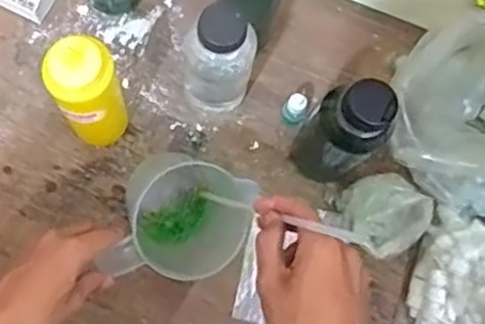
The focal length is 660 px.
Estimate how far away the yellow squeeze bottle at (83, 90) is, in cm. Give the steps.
Edge pixels: (66, 35), (104, 147)
True span ≈ 10.9 cm
Apparent span = √((104 − 66)² + (147 − 35)²) = 118 px
Depth = focal length × true span ÷ apparent span = 660 × 10.9 ÷ 118 = 61.0 cm
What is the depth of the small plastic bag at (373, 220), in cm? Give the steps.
Edge pixels: (345, 188), (418, 240)
True span ≈ 8.6 cm
Apparent span = √((418 − 345)² + (240 − 188)²) = 90 px
Depth = focal length × true span ÷ apparent span = 660 × 8.6 ÷ 90 = 63.1 cm
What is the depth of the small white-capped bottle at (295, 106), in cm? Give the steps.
Edge pixels: (301, 93), (288, 124)
True span ≈ 3.4 cm
Apparent span = √((301 − 288)² + (124 − 93)²) = 34 px
Depth = focal length × true span ÷ apparent span = 660 × 3.4 ÷ 34 = 66.0 cm
